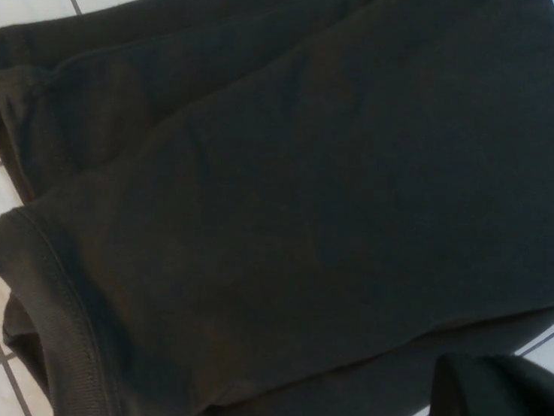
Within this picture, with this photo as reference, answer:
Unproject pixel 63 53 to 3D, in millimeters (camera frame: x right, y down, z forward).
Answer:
(-98, -71, 308)

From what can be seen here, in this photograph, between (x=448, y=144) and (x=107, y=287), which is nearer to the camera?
(x=107, y=287)

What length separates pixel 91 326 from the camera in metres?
0.252

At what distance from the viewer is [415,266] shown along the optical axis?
12.81 inches

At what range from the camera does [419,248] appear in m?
0.330

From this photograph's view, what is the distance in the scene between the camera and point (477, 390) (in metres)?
0.103

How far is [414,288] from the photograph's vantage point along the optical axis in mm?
320

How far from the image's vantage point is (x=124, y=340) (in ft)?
0.845

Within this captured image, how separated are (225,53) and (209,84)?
2.2 centimetres

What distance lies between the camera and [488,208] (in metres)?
0.354

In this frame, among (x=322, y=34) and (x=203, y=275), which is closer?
(x=203, y=275)

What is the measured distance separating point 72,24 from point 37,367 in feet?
0.524

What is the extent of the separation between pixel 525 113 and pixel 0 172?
0.890 ft

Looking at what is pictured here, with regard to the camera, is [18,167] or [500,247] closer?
[18,167]

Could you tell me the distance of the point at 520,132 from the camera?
1.229ft

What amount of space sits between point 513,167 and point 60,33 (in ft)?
0.782

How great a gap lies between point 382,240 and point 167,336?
11.6cm

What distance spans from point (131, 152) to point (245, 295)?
0.079 m

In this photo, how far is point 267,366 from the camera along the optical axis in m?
0.277

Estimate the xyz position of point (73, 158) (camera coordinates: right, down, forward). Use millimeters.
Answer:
(-88, -21, 289)

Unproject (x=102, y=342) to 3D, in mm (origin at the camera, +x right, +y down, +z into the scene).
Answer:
(-66, 51, 251)
